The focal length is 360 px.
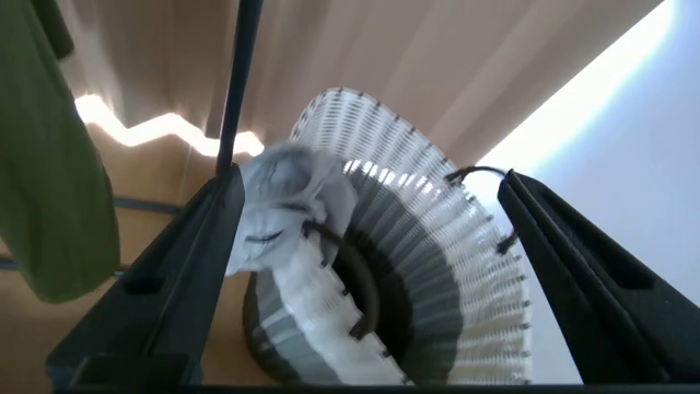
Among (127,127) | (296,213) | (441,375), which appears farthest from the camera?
(127,127)

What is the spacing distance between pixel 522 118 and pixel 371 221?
50.0 cm

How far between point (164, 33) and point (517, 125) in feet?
2.786

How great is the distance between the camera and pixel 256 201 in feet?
1.176

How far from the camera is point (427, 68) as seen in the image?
2.693 ft

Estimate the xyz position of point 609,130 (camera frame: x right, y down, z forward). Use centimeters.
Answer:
(54.5, -14.3, 73.0)

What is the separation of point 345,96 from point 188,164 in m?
0.475

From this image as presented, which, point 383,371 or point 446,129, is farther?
point 446,129

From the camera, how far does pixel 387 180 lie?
647 mm

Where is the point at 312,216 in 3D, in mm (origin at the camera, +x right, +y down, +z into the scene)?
(-39, 19, 380)

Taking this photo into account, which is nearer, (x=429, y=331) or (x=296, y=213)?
(x=296, y=213)

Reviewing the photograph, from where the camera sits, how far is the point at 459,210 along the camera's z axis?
547 millimetres

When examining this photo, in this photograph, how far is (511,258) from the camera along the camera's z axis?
1.689 feet

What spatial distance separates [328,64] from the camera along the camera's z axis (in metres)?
0.799

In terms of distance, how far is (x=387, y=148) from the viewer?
607mm

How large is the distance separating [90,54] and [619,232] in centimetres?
112.7

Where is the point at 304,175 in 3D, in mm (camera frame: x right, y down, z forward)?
(-49, -26, 392)

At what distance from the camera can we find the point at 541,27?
0.731 meters

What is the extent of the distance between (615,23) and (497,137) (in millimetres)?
354

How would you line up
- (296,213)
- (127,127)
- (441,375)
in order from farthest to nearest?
(127,127), (441,375), (296,213)

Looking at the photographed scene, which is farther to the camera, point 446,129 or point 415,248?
point 446,129

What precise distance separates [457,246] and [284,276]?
30.9cm

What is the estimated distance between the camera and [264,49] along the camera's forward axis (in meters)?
0.754
